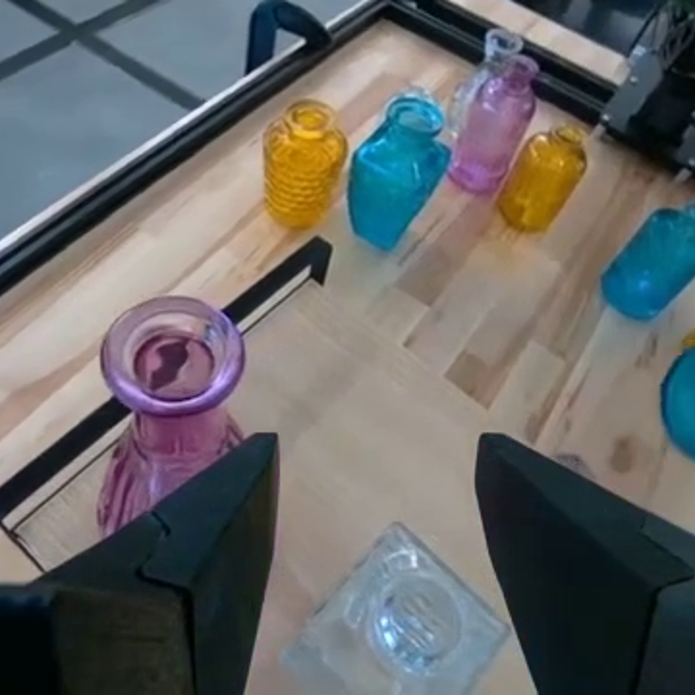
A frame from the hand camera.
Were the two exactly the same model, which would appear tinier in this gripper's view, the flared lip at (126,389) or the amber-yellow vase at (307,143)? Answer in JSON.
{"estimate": "the amber-yellow vase"}
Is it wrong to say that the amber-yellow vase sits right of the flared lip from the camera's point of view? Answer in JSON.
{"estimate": "no"}
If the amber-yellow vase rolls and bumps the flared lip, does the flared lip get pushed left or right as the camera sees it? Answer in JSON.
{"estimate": "left"}
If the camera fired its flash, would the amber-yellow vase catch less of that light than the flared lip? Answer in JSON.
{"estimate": "yes"}
